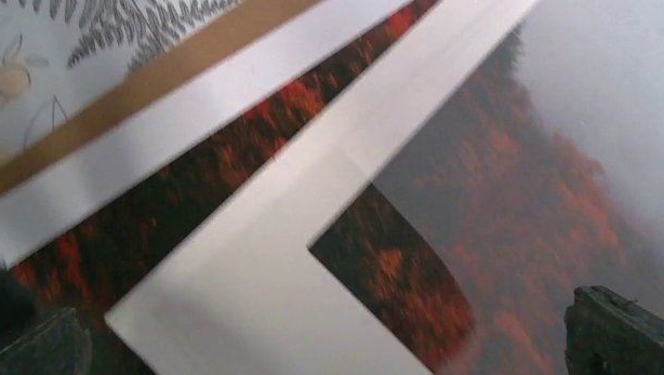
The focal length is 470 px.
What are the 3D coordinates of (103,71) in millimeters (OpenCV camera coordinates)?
(-73, -37, 140)

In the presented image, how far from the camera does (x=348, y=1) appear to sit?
0.162m

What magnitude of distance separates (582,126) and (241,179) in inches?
4.73

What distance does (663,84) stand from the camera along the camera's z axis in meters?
0.180

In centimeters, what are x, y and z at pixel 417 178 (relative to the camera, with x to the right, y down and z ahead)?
(2.7, -0.3, 15.0)

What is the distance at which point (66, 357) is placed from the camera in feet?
0.254

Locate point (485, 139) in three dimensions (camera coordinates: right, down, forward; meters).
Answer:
(0.051, -0.016, 0.159)

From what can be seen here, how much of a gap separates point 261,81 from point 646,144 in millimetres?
138

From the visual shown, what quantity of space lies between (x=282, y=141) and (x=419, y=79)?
52 millimetres

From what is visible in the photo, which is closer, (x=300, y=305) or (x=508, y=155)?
(x=300, y=305)

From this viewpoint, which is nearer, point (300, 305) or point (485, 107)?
point (300, 305)

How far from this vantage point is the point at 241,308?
0.132 meters

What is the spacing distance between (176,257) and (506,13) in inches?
5.70

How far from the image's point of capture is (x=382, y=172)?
0.487 ft

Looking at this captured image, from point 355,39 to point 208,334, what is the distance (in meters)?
0.105

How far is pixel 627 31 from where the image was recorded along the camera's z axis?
0.183 m

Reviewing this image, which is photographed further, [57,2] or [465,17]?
[465,17]

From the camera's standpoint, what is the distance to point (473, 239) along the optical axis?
0.150m

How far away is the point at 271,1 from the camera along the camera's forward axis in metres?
0.156

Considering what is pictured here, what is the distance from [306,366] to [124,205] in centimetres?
6.9

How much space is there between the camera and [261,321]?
13.3 centimetres
